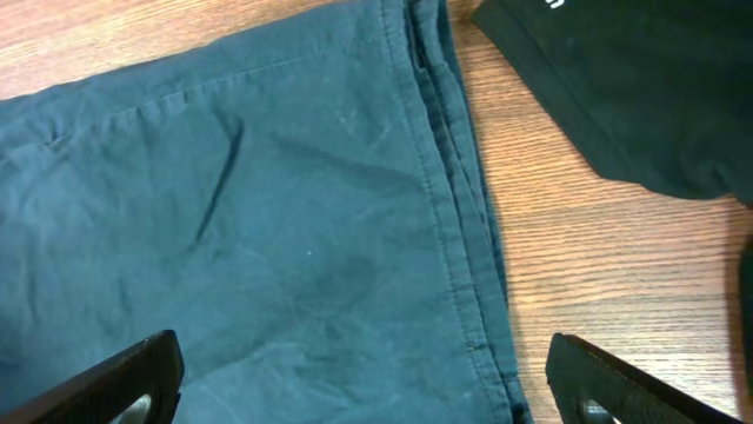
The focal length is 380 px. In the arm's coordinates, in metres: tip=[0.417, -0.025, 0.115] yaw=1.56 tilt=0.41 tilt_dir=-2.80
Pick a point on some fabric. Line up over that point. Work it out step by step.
Fabric: pixel (247, 207)
Where the gripper would land: (406, 262)
Error right in the image ≈ -0.097 m
Error up in the image ≈ 0.030 m
Image right, in the arm's axes = (cos(yaw), sin(yaw)) = (cos(1.56), sin(1.56)) = (0.011, 1.000)
Image up, in the arm's axes = (-sin(yaw), cos(yaw)) = (-1.000, 0.011)
Move = error right · image right + error up · image up = -0.097 · (0.011, 1.000) + 0.030 · (-1.000, 0.011) = (-0.031, -0.097) m
Goal = tip + move = (0.417, -0.025) + (-0.031, -0.097) = (0.386, -0.122) m
Distance to move = √((-0.031)² + (-0.097)²) = 0.102 m
Already lined up (within 0.02 m)? 0.102 ≥ 0.02, so no
